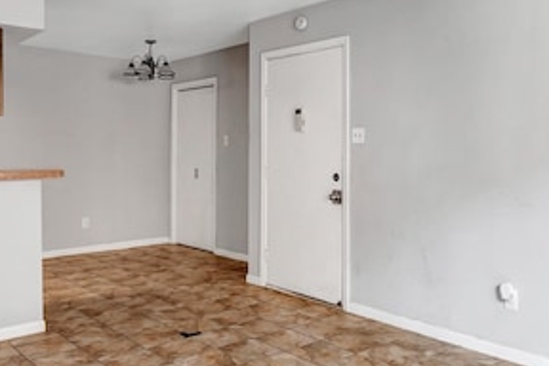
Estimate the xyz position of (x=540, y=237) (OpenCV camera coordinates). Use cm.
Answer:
(153, 30, 329)

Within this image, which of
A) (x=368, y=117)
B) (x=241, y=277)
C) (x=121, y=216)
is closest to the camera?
(x=368, y=117)

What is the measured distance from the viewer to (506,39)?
3.36 m

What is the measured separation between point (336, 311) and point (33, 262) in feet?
7.45

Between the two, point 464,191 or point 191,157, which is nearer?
point 464,191

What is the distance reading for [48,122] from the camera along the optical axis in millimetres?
6351

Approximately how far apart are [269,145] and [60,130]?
9.30ft

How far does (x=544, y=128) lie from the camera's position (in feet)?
10.6

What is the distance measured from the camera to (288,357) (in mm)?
3499

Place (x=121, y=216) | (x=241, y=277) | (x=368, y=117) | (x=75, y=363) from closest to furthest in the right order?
(x=75, y=363) < (x=368, y=117) < (x=241, y=277) < (x=121, y=216)

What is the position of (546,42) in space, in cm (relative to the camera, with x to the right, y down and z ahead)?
(157, -82, 319)

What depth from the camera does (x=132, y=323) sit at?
13.5 ft

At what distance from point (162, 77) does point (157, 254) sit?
2.10m

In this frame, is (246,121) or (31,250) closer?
(31,250)

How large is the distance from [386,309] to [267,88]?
7.12ft

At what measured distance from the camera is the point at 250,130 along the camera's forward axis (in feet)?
17.3

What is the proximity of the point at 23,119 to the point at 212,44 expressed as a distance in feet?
7.47

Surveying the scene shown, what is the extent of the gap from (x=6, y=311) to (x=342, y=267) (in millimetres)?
2443

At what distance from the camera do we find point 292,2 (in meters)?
4.48

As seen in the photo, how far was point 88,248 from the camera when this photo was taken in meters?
6.75

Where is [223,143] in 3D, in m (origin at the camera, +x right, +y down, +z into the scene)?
(-0.60, -0.49, 6.53)

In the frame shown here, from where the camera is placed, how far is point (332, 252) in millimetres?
4566

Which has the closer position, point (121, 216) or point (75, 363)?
point (75, 363)
